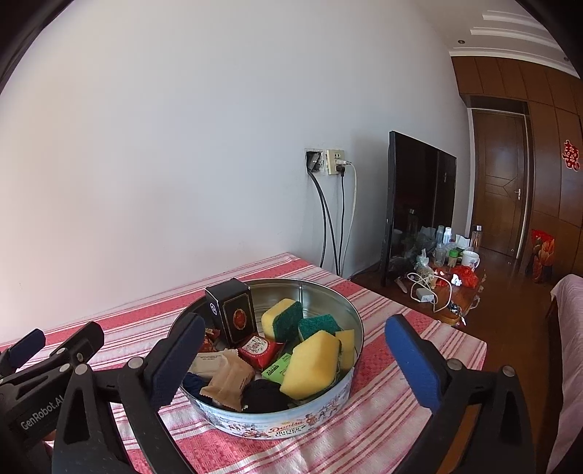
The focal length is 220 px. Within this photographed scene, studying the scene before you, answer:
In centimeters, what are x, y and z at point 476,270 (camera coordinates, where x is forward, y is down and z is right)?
(87.8, 10.1, 94.9)

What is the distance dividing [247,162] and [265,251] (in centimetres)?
25.5

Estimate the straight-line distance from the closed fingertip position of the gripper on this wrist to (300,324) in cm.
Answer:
20.7

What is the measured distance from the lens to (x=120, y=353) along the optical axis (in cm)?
27.6

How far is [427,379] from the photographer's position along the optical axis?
60 mm

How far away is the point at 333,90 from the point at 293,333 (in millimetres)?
769

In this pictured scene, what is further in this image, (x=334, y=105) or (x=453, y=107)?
(x=453, y=107)

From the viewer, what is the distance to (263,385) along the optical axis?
211 mm

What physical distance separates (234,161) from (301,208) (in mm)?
257

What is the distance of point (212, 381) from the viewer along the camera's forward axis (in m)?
0.218

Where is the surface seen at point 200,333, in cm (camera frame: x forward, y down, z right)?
(9.3, 3.8, -4.3)

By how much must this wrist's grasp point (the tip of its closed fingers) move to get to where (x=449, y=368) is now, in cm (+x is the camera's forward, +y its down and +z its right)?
(-7.1, 0.6, 5.5)

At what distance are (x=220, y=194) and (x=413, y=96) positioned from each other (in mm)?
1281

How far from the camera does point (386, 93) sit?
814mm

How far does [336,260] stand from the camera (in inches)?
32.81

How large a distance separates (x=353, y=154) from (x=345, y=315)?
0.658m

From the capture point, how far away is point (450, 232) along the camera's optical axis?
43.56 inches

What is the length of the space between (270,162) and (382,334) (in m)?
0.499

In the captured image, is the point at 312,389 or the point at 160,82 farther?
the point at 160,82

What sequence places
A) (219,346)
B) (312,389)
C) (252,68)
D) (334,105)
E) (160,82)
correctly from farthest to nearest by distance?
(334,105) > (252,68) > (160,82) > (219,346) > (312,389)

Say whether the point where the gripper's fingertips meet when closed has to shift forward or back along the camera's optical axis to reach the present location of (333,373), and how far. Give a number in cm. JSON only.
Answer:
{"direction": "forward", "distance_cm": 5.8}

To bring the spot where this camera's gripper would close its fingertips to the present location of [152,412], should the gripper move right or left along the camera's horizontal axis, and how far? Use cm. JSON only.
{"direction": "left", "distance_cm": 4.0}

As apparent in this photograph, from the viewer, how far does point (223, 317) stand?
0.286 meters

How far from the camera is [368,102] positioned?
0.752m

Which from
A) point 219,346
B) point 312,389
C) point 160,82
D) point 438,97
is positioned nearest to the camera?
point 312,389

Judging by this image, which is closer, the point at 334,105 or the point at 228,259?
the point at 228,259

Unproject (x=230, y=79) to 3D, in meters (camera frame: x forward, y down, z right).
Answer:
(0.435, -0.440, -0.163)
